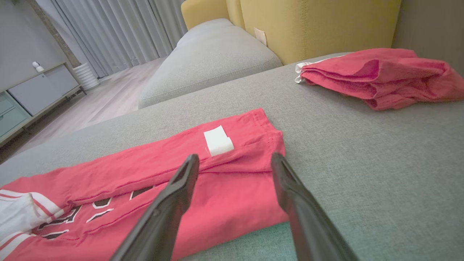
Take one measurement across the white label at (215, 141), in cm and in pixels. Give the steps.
Actual size ≈ 2.5 cm
Opposite edges: (207, 145), (228, 136)
Size in the image = sqrt((228 - 207)^2 + (145 - 136)^2) = 23 px
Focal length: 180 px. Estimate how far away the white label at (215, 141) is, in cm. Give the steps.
Depth = focal length * actual size / size in the image = 180 * 2.5 / 23 = 19.6 cm
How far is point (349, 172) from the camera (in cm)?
16.6
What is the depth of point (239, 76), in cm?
60.4
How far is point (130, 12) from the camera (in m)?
2.958
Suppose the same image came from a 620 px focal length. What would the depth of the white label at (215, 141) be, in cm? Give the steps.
Depth = focal length * actual size / size in the image = 620 * 2.5 / 23 = 67.4 cm
